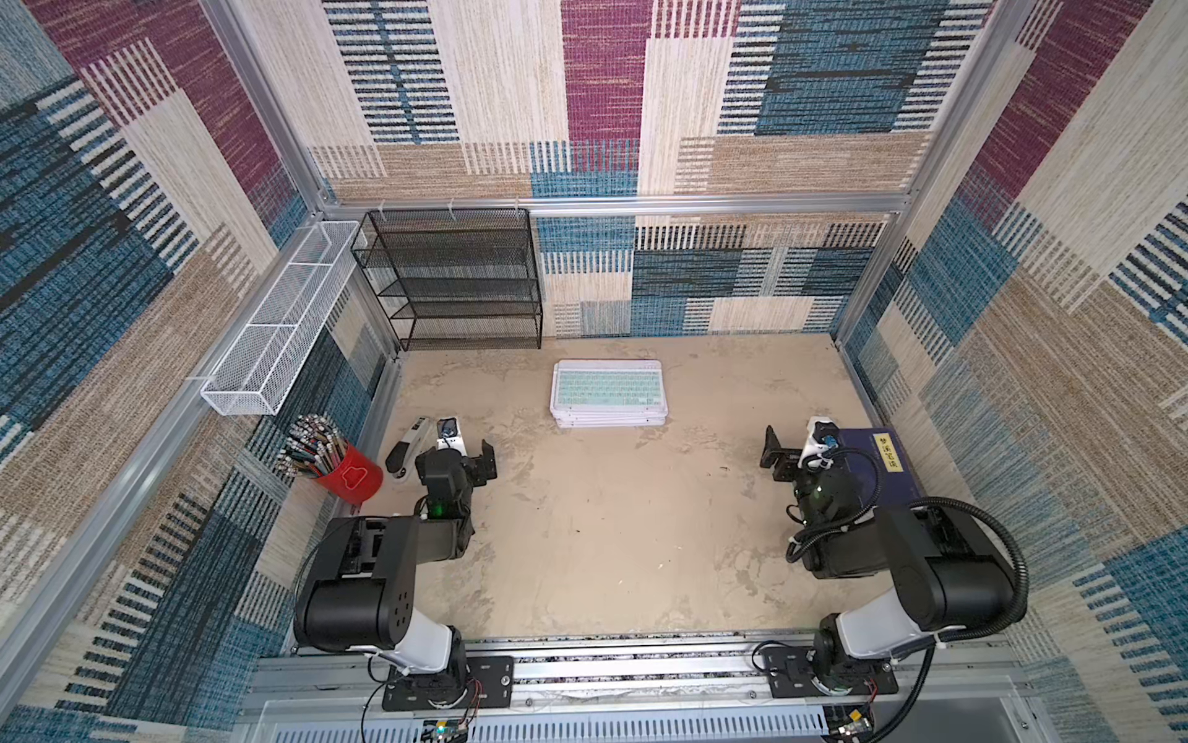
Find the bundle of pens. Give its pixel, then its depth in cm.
(315, 446), 83.3 cm
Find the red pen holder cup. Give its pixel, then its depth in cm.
(356, 478), 89.8 cm
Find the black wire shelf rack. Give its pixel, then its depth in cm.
(443, 278), 112.0 cm
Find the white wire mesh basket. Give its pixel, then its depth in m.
(263, 361), 0.733 m
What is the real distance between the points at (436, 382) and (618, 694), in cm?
77.1
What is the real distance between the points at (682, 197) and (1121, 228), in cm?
64.5
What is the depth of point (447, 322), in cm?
121.4
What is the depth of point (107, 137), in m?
0.547
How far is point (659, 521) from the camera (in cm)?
92.3
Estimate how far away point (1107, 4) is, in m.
0.600
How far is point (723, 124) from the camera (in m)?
0.855
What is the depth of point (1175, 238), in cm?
53.2
